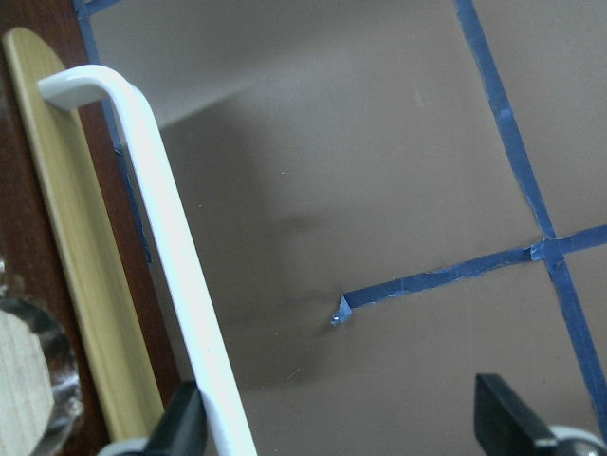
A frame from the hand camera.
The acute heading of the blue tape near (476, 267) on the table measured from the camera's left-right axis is 20°.
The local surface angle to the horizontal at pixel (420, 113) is 0°.
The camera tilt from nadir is 13°.
